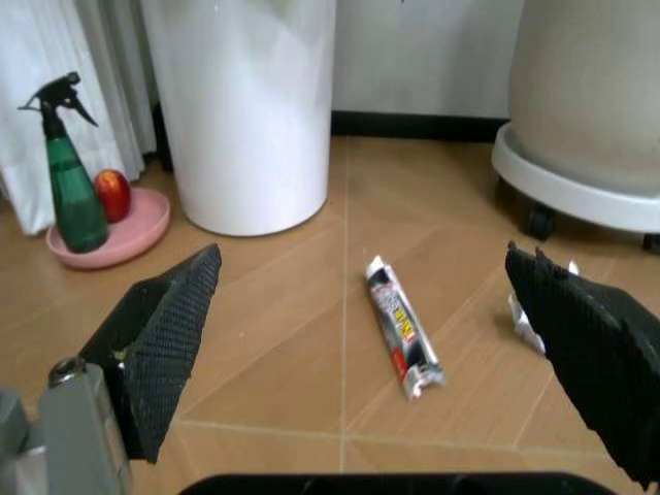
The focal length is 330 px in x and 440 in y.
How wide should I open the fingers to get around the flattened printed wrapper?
Approximately 2.2 in.
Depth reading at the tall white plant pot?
I'd say 22.0 in.
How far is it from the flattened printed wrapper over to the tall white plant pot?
Straight line: 14.9 in.
